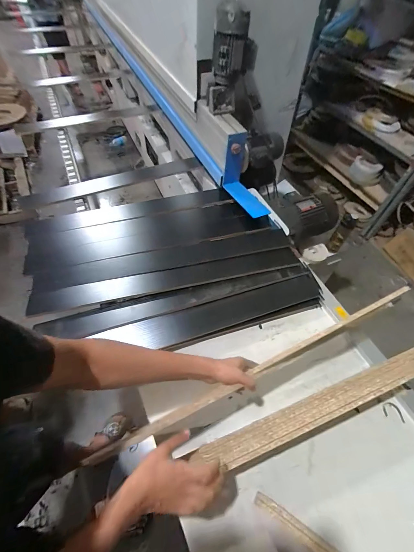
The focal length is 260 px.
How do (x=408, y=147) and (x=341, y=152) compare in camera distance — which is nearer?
(x=408, y=147)

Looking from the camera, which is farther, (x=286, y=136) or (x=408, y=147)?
(x=408, y=147)

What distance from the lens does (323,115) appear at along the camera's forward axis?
2.323m

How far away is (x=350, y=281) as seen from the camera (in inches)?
73.53

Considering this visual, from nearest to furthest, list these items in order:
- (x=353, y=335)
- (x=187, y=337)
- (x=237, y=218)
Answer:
(x=187, y=337) → (x=353, y=335) → (x=237, y=218)

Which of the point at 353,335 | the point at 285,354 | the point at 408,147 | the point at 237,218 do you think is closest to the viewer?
the point at 285,354

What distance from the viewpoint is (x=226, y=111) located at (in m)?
1.042

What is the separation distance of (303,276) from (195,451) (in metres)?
0.617

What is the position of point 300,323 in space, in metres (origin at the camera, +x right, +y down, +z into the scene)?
(0.314, 0.158, 0.864)

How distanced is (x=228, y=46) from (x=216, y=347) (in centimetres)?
100.9

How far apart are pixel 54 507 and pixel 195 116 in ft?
6.368

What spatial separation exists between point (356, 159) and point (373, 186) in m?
0.263

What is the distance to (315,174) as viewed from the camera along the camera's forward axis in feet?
7.984

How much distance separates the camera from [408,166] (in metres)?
1.826

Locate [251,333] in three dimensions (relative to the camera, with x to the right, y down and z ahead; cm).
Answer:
(14.6, 19.0, 84.4)

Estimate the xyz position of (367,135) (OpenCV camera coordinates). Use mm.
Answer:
(1230, -1077, 1970)

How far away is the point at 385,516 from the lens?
1.954ft

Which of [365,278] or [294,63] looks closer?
[294,63]

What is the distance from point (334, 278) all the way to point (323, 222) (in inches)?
32.07

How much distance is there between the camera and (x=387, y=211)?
6.581ft

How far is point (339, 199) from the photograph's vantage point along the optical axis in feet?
7.645

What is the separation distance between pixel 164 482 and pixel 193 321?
0.406 meters

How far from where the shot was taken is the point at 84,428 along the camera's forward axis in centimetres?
129.8
